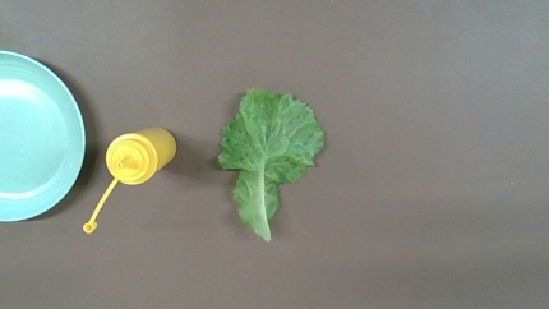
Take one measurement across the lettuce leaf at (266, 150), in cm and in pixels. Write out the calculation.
Physical span: about 14.0 cm
Edge pixels: (236, 202), (297, 98)
Apparent span = sqrt((297 - 236)^2 + (202 - 98)^2) = 121 px
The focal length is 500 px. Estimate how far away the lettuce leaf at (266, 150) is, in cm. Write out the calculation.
Distance from the camera = focal length * physical span / apparent span = 500 * 14.0 / 121 = 57.9 cm
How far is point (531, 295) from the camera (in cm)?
62.0
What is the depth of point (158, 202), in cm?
60.4
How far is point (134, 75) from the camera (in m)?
0.58
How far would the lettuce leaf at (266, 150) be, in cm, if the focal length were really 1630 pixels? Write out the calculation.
Distance from the camera = focal length * physical span / apparent span = 1630 * 14.0 / 121 = 188.6 cm
